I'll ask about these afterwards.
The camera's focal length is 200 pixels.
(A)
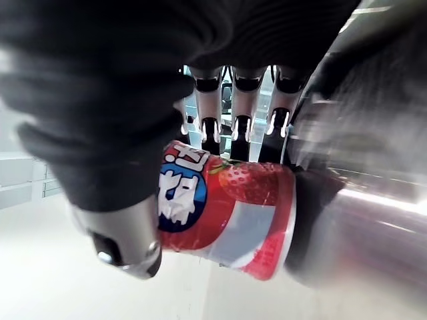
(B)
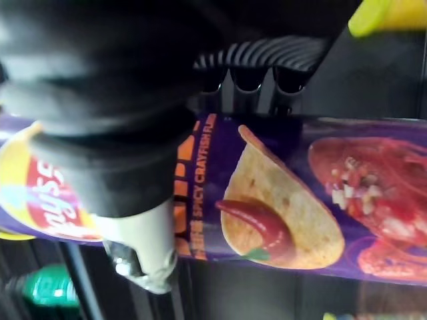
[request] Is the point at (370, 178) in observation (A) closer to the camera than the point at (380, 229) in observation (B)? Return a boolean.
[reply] false
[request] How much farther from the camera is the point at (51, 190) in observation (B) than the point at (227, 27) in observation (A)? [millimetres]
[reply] 29 millimeters
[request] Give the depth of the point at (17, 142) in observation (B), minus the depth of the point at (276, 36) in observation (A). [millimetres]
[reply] 21 millimeters
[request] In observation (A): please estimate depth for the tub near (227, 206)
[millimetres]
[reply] 92 millimeters
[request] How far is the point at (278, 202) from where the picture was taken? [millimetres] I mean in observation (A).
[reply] 92 millimeters
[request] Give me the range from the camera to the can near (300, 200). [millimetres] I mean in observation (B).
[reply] 80 millimeters
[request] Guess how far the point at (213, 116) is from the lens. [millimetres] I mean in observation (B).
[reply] 92 millimeters
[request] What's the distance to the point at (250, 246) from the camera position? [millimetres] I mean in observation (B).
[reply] 84 millimeters
